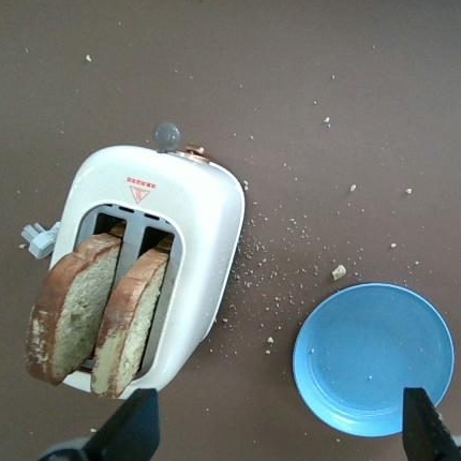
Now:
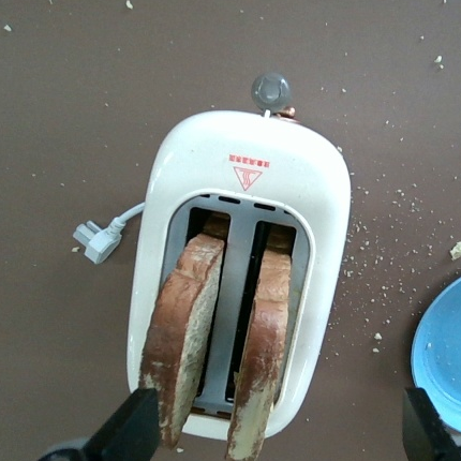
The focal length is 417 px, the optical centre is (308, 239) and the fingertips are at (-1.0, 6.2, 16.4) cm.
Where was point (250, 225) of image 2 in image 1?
[140, 229]
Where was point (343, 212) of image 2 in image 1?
[212, 226]
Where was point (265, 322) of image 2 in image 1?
[123, 290]
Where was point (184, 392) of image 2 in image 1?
[69, 343]
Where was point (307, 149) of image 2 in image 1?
[185, 177]
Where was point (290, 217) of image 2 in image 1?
[169, 225]
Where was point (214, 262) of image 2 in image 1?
[106, 252]
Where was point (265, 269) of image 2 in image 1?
[141, 260]
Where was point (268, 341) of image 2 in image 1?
[123, 303]
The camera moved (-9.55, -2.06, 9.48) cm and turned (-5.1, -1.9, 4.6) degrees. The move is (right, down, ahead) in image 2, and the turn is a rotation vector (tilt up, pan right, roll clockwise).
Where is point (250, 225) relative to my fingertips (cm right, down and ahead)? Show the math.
Same point in image 1: (140, 229)
Lens distortion: small
Without the rotation = (140, 229) rotated by (5.1, 1.9, -4.6) degrees = (153, 205)
Shift in x = 153 - 250 = -97 px
Pixels from centre = 153 - 308 = -155 px
Depth = (focal length · move right - pixels from centre · move ahead) / shift = (417 · (-9.55) - (-155) · 9.48) / (-97) = (-3982.35 - (-1469.4)) / (-97) = -2512.95 / (-97) = 25.9 cm
Right of the camera = (x - centre x) · depth / focal length = (250 - 308) · 25.9 / 417 = -3.6 cm
Down from the camera = (y - centre y) · depth / focal length = (225 - 239) · 25.9 / 417 = -0.9 cm
Offset = (right, down, depth) - fingertips = (-3.6, -0.9, 25.9) - (-1.0, 6.2, 16.4) = (-2.6, -7.1, 9.5) cm
Would the fingertips close on that exact spot? no
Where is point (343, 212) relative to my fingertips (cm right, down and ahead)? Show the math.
Same point in image 1: (212, 226)
Lens distortion: small
Without the rotation = (212, 226) rotated by (5.1, 1.9, -4.6) degrees = (224, 196)
Shift in x = 224 - 343 = -119 px
Pixels from centre = 224 - 308 = -84 px
Depth = (focal length · move right - pixels from centre · move ahead) / shift = (417 · (-9.55) - (-84) · 9.48) / (-119) = (-3982.35 - (-796.32)) / (-119) = -3186.03 / (-119) = 26.8 cm
Right of the camera = (x - centre x) · depth / focal length = (343 - 308) · 26.8 / 417 = 2.2 cm
Down from the camera = (y - centre y) · depth / focal length = (212 - 239) · 26.8 / 417 = -1.7 cm
Offset = (right, down, depth) - fingertips = (2.2, -1.7, 26.8) - (-1.0, 6.2, 16.4) = (3.2, -7.9, 10.4) cm
Would the fingertips close on that exact spot? no
